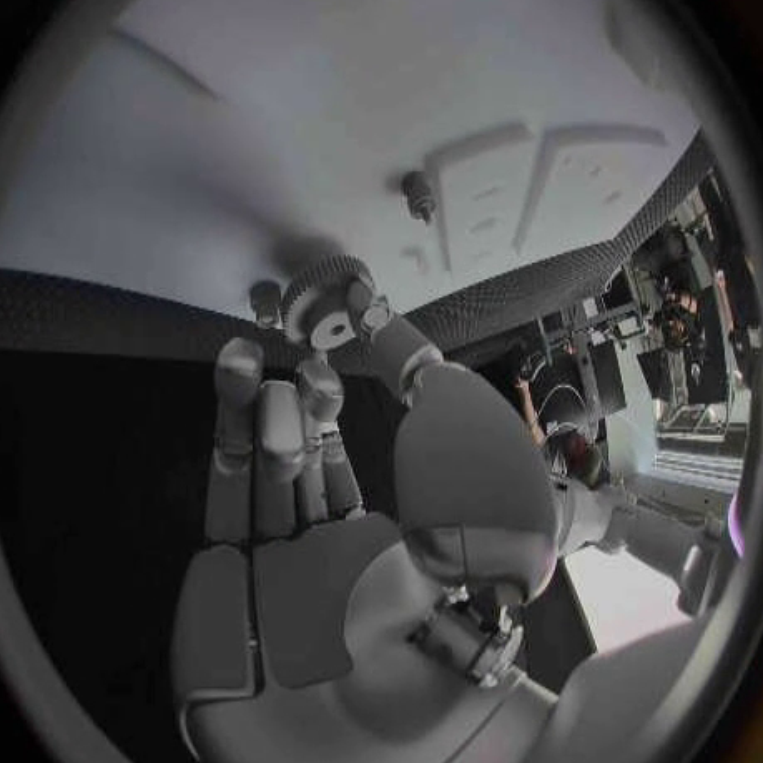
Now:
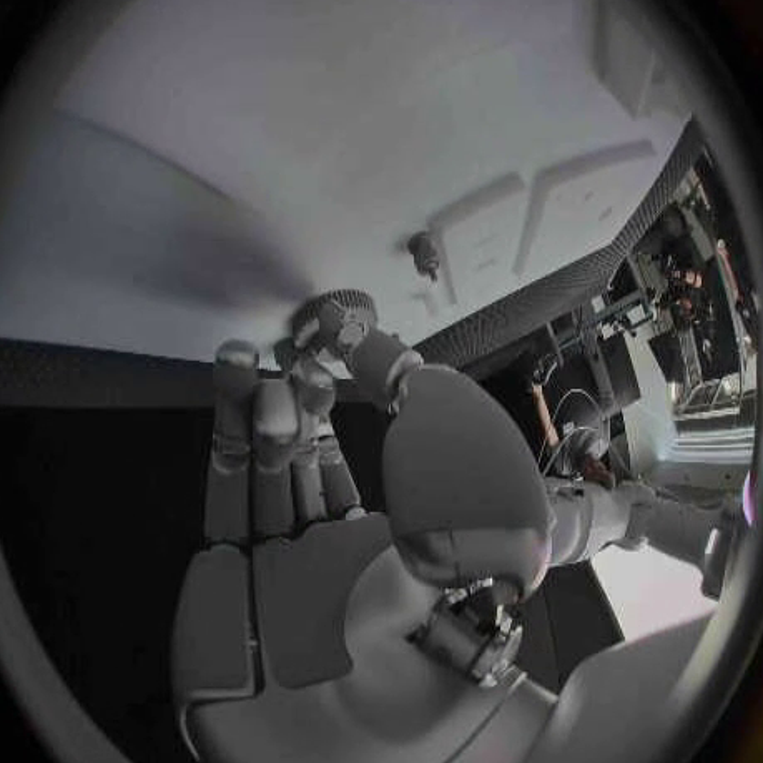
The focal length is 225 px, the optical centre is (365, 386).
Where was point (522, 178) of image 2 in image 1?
[530, 130]
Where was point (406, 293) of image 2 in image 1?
[397, 247]
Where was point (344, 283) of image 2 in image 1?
[330, 221]
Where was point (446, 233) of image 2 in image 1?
[444, 174]
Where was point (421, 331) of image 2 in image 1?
[411, 299]
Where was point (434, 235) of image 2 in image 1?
[431, 173]
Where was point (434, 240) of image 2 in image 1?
[431, 178]
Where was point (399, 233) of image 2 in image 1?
[393, 168]
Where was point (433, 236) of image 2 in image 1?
[429, 174]
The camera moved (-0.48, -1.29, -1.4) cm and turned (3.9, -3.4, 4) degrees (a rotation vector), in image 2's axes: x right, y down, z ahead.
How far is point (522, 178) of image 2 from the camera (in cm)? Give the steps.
Match in image 1: (530, 130)
Lens distortion: too large to triangulate
Depth by eye ≈ 7.7 cm
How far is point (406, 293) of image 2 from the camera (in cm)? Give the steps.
Match in image 1: (397, 247)
Lens distortion: too large to triangulate
Depth by eye ≈ 15.7 cm
